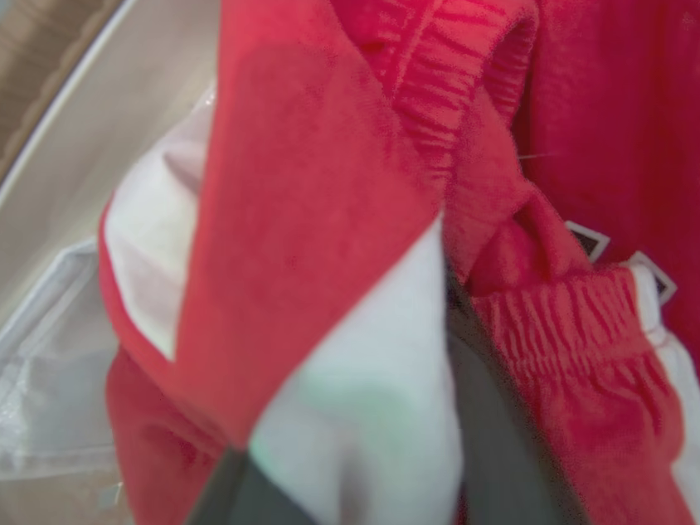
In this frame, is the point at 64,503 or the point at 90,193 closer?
the point at 90,193

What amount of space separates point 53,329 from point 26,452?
0.035m

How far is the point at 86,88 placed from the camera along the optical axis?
8.3 cm

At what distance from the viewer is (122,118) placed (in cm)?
9.3

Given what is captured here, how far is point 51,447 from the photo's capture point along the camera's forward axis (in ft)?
0.390

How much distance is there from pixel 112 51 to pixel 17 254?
0.052 metres

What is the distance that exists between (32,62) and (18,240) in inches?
1.61

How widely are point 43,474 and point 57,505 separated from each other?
1.1 centimetres

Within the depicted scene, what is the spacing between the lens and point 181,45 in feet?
0.295

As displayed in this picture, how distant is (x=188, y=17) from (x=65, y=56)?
26 mm

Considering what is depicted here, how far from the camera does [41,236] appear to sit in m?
0.097

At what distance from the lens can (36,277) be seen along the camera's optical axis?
0.102 m

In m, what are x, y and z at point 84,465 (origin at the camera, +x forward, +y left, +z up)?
(0.128, 0.081, -0.062)

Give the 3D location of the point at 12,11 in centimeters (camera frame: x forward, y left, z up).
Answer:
(6.6, 5.7, 4.2)

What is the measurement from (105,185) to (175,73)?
0.033 m

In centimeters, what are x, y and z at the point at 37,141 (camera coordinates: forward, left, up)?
(8.3, 6.4, 2.5)

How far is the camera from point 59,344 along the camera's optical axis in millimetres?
113

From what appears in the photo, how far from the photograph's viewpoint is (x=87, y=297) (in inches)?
4.44

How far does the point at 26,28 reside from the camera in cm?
6.9
